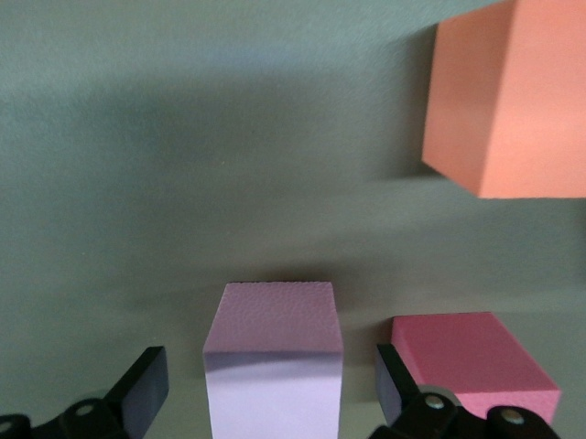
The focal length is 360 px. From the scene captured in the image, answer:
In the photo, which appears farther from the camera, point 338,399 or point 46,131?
point 46,131

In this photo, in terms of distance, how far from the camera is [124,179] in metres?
0.180

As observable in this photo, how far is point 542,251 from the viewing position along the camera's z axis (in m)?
0.196

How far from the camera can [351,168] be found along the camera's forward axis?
178 millimetres

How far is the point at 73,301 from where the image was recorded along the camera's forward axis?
20.8 cm

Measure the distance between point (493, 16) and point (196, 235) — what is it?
15.9 centimetres

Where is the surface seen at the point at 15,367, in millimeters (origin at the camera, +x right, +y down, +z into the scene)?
(-180, 94, 226)

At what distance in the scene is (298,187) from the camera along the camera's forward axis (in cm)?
18.2

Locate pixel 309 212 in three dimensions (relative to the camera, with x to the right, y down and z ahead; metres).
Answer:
(0.008, -0.004, 0.187)

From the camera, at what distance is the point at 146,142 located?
173 mm

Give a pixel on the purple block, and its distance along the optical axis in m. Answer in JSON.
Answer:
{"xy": [272, 358], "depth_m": 0.142}

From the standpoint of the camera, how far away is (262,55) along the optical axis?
15.9cm

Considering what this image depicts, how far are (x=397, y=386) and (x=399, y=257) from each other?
0.300ft

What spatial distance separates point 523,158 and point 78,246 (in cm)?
21.3

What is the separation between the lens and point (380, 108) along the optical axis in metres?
0.167

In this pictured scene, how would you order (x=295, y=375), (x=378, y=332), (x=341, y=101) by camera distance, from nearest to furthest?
(x=295, y=375) → (x=341, y=101) → (x=378, y=332)

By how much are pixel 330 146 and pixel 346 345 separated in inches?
4.87

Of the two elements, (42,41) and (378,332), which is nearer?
(42,41)
